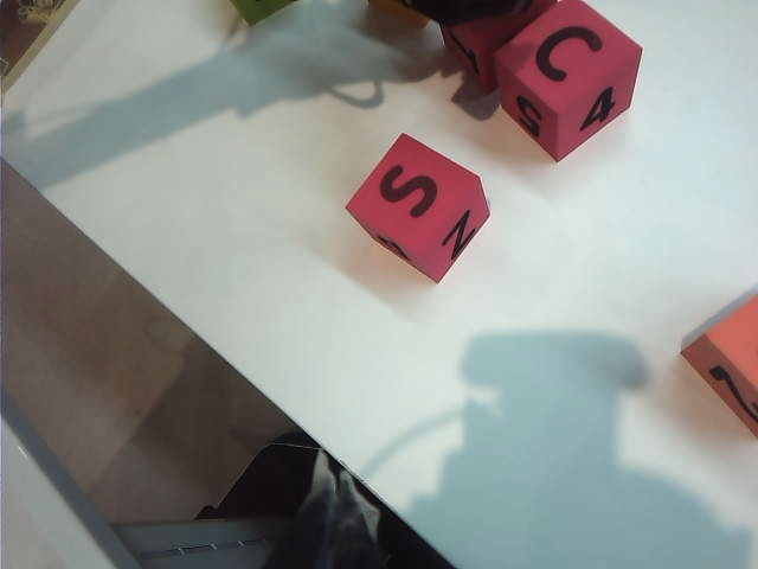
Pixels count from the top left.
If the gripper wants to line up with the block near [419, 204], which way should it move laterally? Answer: right
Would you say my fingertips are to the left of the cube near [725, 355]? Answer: yes
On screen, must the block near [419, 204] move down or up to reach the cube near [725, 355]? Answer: down
